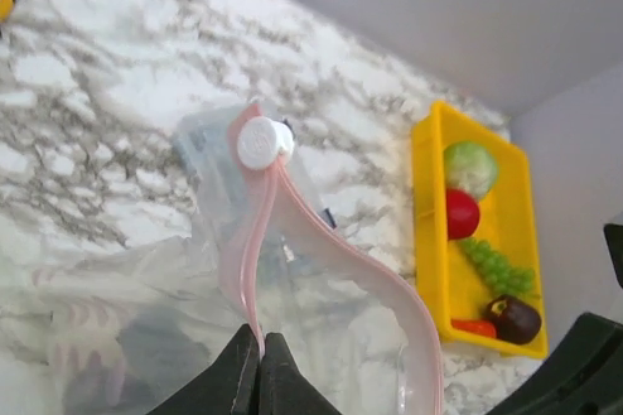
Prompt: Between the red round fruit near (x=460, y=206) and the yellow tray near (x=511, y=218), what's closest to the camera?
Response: the red round fruit

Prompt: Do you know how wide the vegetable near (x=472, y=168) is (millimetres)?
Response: 88 mm

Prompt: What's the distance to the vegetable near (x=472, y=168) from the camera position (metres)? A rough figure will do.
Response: 0.74 m

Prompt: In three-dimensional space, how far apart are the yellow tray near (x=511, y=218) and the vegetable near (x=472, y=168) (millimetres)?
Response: 181 mm

